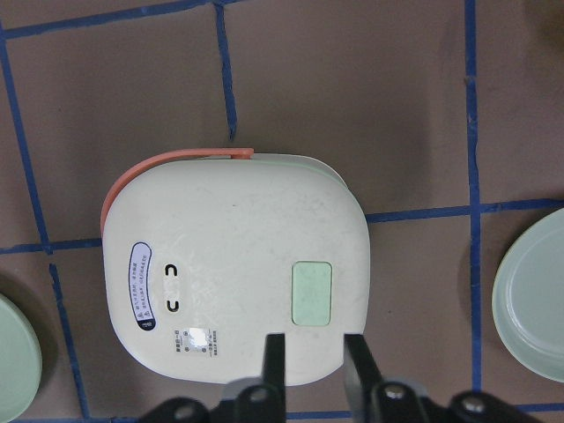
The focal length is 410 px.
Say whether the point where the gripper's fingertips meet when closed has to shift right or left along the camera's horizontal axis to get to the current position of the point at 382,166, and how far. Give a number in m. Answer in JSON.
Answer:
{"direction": "right", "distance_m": 0.088}

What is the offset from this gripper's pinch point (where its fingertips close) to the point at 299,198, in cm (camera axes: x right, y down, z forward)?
(-0.3, -6.6, 9.6)

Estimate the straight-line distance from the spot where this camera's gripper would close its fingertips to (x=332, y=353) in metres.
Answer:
0.124

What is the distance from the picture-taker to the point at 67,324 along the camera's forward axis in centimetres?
50.2

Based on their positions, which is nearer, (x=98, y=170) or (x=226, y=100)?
(x=226, y=100)

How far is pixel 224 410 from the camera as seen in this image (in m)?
0.116

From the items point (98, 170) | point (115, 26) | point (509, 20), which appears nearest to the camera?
point (509, 20)

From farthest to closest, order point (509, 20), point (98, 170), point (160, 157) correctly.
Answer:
point (98, 170)
point (509, 20)
point (160, 157)

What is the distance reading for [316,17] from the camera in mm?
402

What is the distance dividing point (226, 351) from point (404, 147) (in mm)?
268

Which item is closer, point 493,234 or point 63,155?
point 493,234

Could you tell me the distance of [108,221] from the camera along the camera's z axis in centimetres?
27.7

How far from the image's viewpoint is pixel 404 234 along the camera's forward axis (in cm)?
43.8

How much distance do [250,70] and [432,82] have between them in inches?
7.20

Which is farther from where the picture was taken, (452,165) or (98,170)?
(98,170)

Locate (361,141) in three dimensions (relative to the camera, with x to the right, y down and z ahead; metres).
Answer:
(0.077, -0.070, 0.422)

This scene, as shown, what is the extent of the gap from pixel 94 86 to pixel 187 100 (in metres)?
0.103

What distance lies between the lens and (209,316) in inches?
10.74

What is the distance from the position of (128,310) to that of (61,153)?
0.265 meters

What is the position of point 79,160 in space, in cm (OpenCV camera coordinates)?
(-23.3, -5.4, 45.7)

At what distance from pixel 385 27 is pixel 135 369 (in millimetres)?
485

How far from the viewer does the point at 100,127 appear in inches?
17.57

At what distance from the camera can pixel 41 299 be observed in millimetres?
498

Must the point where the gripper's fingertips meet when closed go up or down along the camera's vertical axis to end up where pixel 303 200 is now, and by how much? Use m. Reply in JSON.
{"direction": "up", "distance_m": 0.065}

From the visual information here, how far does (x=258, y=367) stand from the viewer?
0.918ft

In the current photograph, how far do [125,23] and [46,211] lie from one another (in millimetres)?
233

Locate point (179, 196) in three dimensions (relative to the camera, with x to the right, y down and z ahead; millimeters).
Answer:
(-70, -8, 263)
